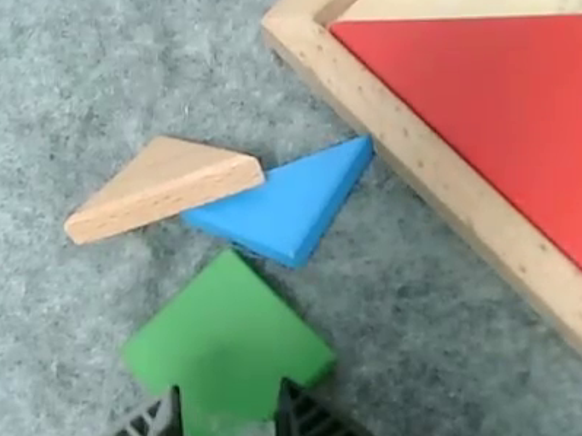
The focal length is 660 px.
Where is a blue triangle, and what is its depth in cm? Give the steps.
Pixel: (286, 201)
Edge pixels: (271, 169), (312, 253)
Size in the image = √((312 - 271)² + (253 - 169)²) = 93 px
Actual size ≈ 2.0 cm
Distance = focal length × actual size / size in the image = 660 × 2.0 / 93 = 14.2 cm
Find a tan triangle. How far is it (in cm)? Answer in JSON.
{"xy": [165, 187], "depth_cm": 13.6}
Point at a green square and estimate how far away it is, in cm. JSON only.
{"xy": [229, 343], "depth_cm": 13.4}
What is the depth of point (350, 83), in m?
0.14
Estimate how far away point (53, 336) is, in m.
0.15
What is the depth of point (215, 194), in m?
0.14
